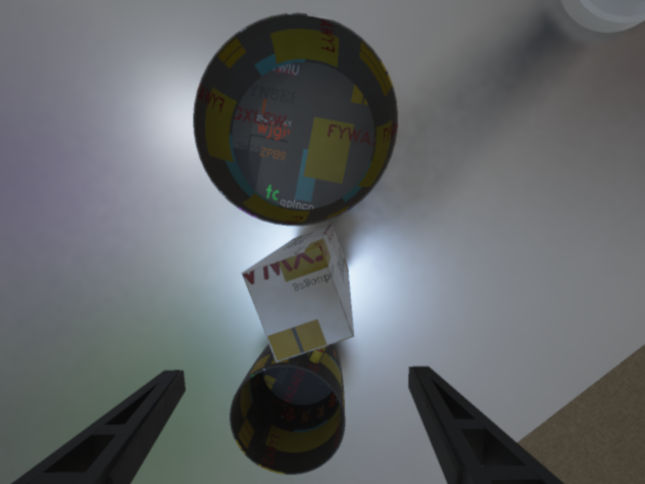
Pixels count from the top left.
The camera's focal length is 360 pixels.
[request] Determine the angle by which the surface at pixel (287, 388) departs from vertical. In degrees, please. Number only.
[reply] 90
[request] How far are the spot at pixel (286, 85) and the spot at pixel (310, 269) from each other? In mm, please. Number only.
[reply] 222
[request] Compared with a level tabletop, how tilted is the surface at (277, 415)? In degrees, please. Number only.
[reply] 87
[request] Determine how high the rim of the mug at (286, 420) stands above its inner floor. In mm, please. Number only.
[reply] 87
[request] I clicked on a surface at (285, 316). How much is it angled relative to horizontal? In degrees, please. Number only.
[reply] 0
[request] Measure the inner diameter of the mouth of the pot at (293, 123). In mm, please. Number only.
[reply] 152
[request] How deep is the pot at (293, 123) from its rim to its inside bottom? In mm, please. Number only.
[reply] 59
